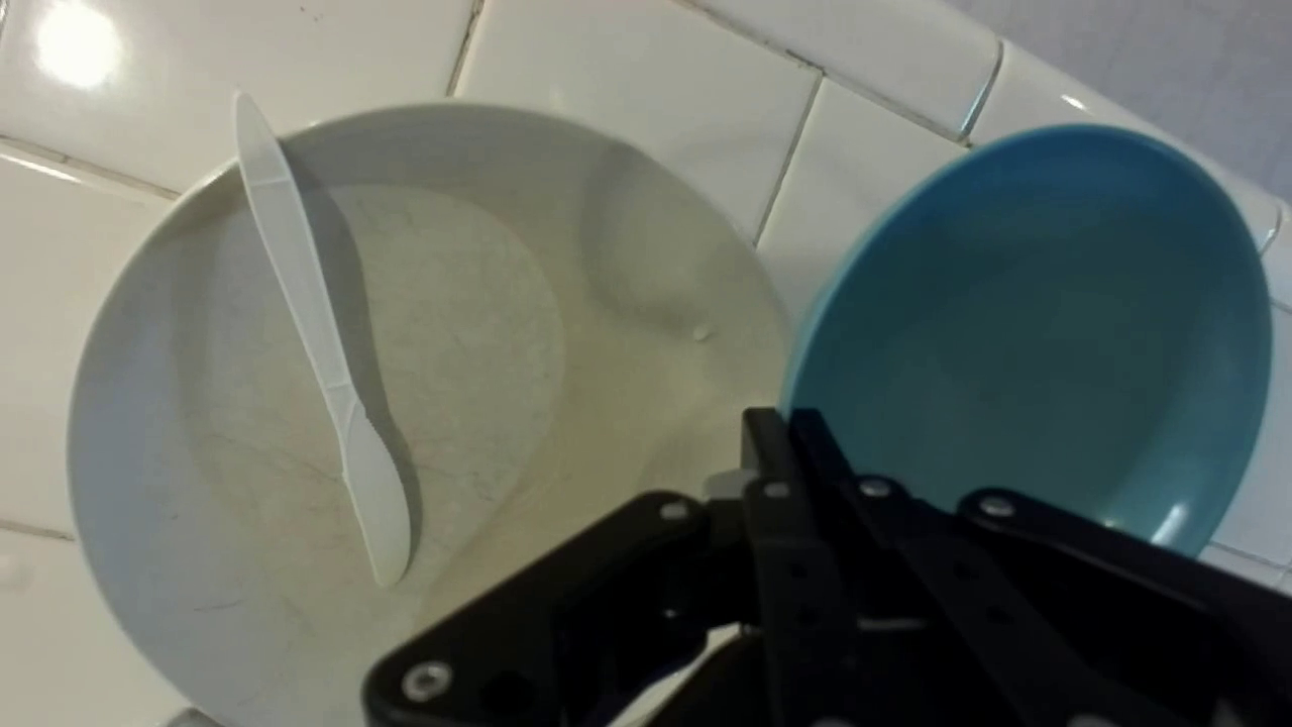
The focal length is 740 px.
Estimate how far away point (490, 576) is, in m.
0.260
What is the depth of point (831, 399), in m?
0.186
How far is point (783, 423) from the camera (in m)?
0.158
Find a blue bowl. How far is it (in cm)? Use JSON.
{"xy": [1034, 351], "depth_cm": 19.9}
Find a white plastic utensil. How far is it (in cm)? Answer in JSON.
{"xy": [369, 473], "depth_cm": 23.0}
